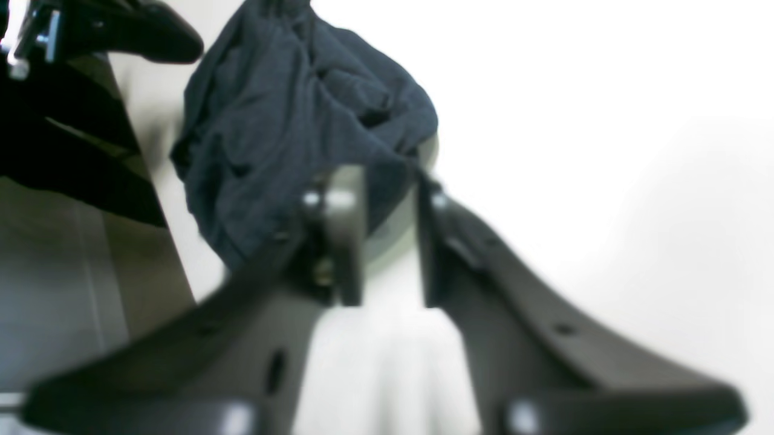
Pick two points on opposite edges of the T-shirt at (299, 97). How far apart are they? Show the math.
True size ≈ 19.1 cm
Opposite edges: (177, 172), (377, 51)
Size in the image = √((377 - 177)² + (172 - 51)²) = 234 px
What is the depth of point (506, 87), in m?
0.21
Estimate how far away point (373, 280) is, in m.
0.21
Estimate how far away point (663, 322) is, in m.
0.16
